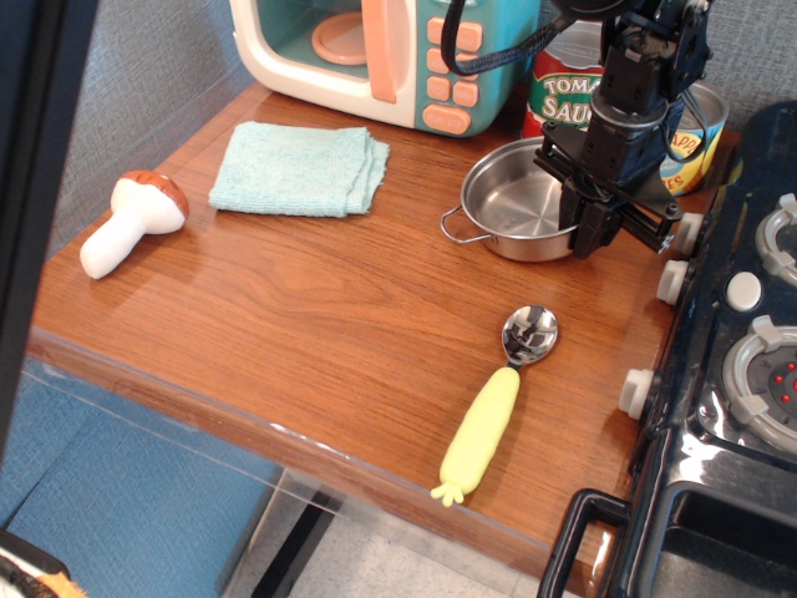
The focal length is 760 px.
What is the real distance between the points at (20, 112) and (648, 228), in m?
0.367
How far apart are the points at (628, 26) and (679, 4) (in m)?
0.065
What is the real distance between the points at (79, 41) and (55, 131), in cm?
1.7
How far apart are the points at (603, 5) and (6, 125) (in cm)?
22.9
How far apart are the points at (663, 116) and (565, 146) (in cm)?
6.5
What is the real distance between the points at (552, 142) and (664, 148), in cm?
6.7
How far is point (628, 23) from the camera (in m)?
0.395
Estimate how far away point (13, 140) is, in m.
0.135
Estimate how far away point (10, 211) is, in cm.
14.1
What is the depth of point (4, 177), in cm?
13.7
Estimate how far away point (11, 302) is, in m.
0.149
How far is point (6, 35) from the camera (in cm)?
12.6
